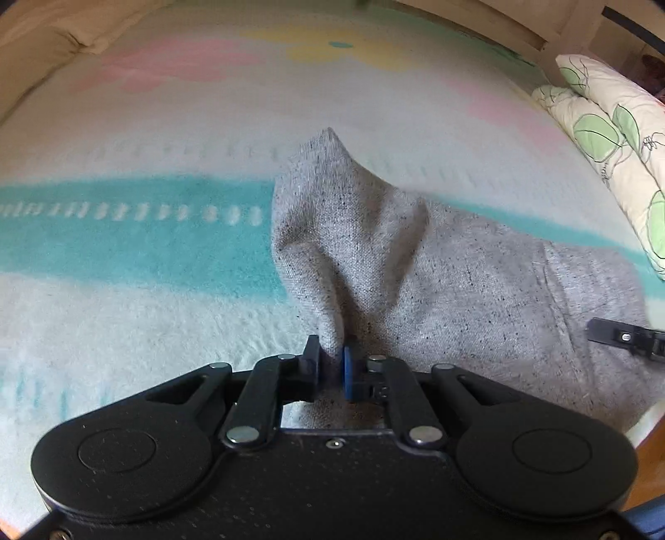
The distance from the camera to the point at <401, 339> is 15.8 centimetres.
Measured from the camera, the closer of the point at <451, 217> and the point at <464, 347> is the point at <464, 347>.
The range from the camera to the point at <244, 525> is 3.7 centimetres.
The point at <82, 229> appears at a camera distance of 16.8 centimetres.
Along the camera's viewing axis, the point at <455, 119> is 38.2 centimetres out.
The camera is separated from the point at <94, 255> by 16.1 centimetres.
